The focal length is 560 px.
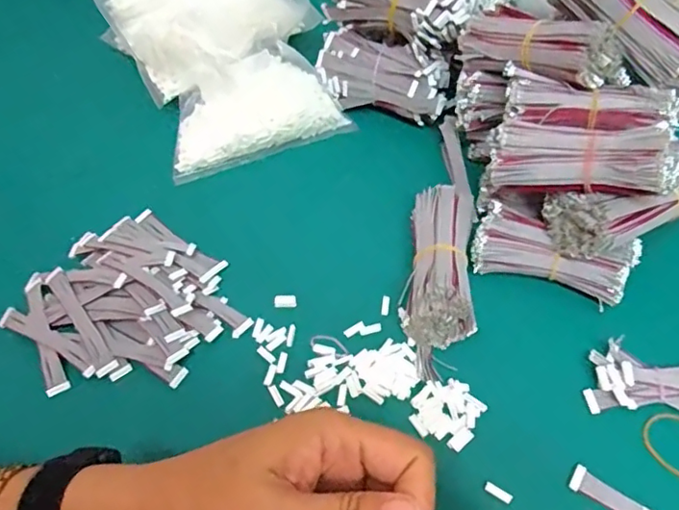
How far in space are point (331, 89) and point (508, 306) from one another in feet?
0.80

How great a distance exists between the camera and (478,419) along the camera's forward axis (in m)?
0.32

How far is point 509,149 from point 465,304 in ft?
0.32

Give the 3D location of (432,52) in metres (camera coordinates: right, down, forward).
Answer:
(0.075, -0.163, 0.448)

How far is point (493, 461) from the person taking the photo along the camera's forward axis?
1.008 feet

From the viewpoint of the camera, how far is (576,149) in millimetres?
321

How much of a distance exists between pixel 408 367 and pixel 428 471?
0.399 feet

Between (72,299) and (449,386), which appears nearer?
(449,386)

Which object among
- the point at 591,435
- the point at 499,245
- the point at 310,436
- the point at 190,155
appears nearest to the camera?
the point at 310,436

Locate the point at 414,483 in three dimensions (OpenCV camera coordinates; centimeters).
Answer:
(2.9, 8.8, 21.5)

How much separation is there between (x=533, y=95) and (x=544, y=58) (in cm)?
2.5

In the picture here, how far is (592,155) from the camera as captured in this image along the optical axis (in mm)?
313

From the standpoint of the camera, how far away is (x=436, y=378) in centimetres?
33.4

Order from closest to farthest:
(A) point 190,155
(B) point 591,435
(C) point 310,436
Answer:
(C) point 310,436, (B) point 591,435, (A) point 190,155

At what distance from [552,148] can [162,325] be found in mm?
263

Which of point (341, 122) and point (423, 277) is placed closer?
point (423, 277)

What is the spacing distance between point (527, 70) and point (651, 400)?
0.21 meters

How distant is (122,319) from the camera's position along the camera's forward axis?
1.196ft

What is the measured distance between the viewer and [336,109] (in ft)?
1.56

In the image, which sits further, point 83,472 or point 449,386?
point 449,386

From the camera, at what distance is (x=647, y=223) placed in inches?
12.96

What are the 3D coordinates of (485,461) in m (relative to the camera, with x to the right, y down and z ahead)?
(0.080, 0.114, 0.307)

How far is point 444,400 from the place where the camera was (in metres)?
0.33
